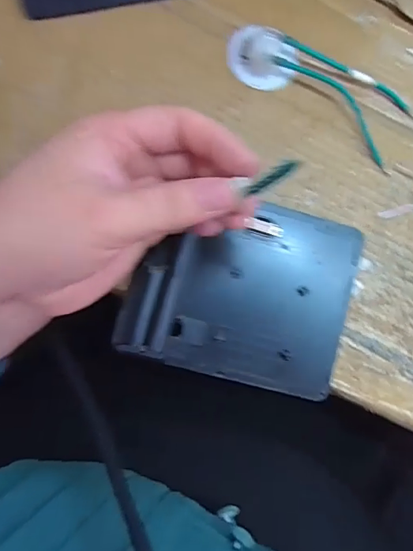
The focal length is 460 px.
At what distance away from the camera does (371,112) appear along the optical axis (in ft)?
0.956

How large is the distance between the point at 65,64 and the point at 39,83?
20mm

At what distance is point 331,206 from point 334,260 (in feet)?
0.119

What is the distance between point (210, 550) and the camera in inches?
8.24

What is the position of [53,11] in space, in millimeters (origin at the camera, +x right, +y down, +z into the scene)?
(-92, -163, 291)

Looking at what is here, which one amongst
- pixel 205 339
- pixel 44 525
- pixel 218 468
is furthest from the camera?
pixel 218 468

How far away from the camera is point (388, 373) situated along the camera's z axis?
28.4cm

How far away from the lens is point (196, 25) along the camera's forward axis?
0.963 feet

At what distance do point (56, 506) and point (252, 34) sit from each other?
0.890 feet

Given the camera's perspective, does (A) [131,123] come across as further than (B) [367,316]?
No

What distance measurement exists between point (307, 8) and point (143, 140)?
18.0 centimetres

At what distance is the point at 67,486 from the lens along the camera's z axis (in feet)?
0.679

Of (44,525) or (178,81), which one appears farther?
(178,81)

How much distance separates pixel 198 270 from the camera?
287 millimetres

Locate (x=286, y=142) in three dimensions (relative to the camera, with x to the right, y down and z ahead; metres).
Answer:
(0.053, -0.088, 0.292)

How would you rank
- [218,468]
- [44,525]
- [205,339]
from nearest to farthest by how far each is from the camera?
[44,525], [205,339], [218,468]

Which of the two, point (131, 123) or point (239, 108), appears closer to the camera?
point (131, 123)

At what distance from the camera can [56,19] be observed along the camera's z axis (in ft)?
0.956

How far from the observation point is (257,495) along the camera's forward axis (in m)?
0.324

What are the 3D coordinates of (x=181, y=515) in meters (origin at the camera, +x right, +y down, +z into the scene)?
(-0.010, 0.112, 0.223)

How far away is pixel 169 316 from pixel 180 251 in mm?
38

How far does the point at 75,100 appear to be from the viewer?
0.279m

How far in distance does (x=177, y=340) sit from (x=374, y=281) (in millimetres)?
130
